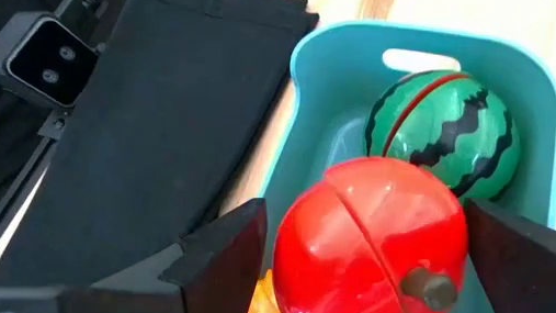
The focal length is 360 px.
Input: How big is the sideways gap from the hand to the striped green ball, and which way?
Output: In the left-right direction, the striped green ball is displaced from the claw by 2.9 centimetres right.
Input: In the camera's picture, would you move the gripper up or down to point at the striped green ball?
Output: The gripper, to aim squarely at the striped green ball, must move in the image up.
Input: Along the line the hand is pointing, how far ahead of the fingertips does the striped green ball lie?
Output: Along the gripper's pointing direction, the striped green ball lies ahead of the fingertips by 2.4 centimetres.
